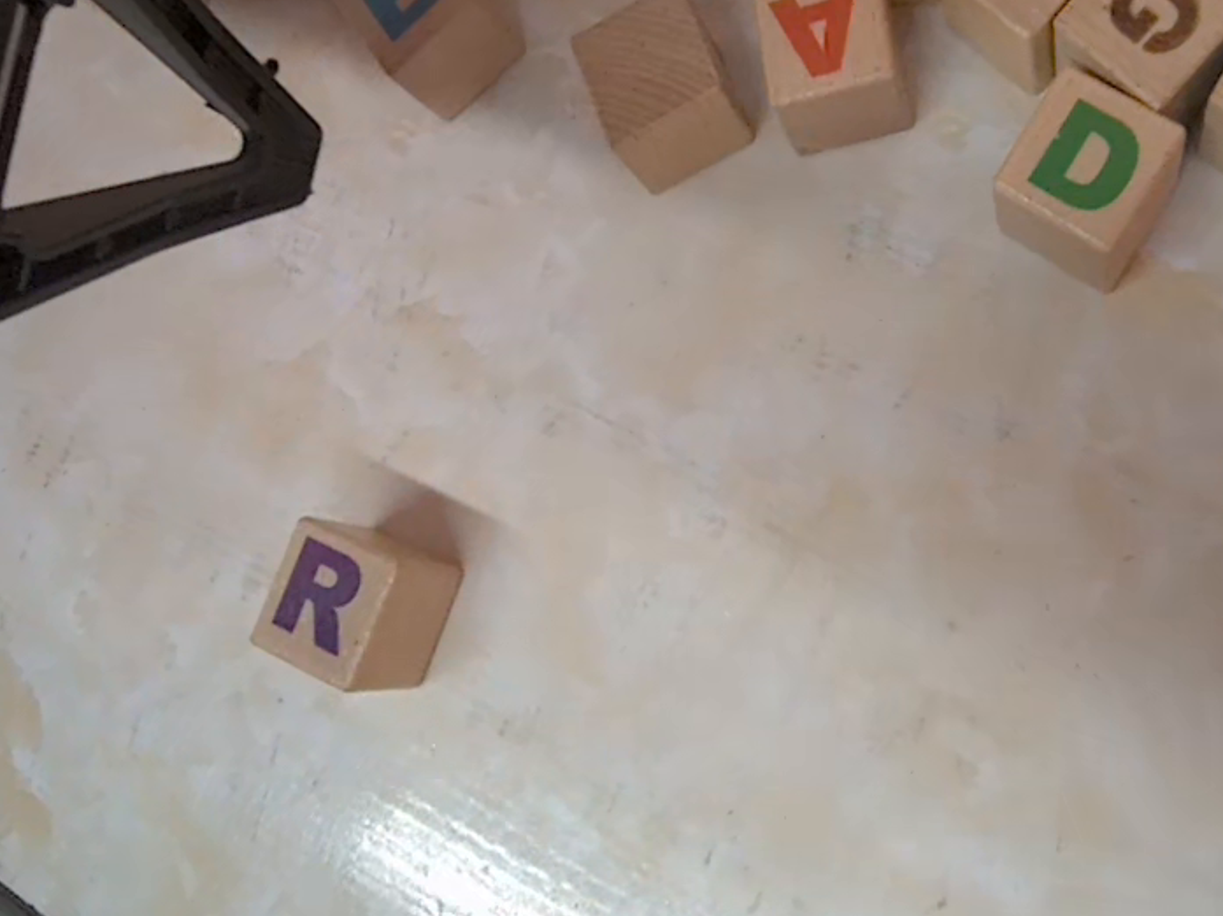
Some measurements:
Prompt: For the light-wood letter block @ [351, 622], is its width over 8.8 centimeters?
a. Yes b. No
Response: b

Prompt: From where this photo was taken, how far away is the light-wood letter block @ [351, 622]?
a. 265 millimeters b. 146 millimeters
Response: a

